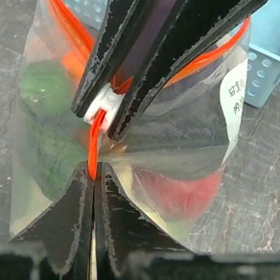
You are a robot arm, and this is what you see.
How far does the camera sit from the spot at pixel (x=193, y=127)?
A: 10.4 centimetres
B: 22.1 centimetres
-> B
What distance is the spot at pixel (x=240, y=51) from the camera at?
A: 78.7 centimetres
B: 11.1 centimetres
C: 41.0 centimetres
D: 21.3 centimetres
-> D
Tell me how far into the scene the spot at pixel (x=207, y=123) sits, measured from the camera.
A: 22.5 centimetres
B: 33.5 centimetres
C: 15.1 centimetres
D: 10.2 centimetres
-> A
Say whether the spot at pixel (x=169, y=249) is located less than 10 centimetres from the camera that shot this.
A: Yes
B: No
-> A
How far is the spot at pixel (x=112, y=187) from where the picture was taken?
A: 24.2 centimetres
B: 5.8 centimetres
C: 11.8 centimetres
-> C
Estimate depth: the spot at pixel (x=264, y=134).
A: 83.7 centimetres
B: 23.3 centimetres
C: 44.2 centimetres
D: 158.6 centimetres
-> C
